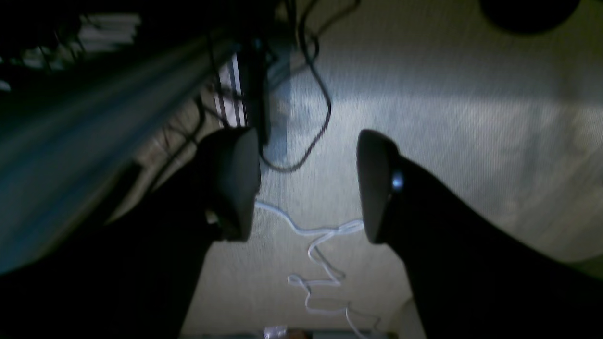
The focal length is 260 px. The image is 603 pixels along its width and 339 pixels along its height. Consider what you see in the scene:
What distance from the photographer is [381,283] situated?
1.122 meters

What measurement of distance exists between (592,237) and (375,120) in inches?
38.43

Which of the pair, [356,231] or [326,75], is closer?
[326,75]

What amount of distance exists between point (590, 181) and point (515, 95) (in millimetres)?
449

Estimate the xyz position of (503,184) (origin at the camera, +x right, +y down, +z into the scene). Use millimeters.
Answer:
(602, 45, 776)

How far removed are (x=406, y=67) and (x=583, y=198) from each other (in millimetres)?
764

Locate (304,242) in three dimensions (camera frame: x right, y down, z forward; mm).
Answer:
(12, 263, 954)

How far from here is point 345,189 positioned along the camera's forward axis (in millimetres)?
797

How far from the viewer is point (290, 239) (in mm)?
946

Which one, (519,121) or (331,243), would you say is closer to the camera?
(519,121)

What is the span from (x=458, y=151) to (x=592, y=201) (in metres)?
0.542

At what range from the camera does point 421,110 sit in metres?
0.636

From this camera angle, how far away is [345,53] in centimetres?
55.7

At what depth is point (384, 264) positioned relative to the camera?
41.04 inches

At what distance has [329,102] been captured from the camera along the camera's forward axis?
62.4 cm

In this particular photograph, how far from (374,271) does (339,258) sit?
6.86 inches

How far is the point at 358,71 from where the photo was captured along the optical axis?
22.89 inches

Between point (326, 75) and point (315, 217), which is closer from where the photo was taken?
point (326, 75)

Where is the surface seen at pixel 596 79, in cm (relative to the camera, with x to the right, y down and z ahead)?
(68.3, -20.9, 58.8)

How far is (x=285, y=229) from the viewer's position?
91.0cm

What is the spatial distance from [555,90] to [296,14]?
0.624 metres
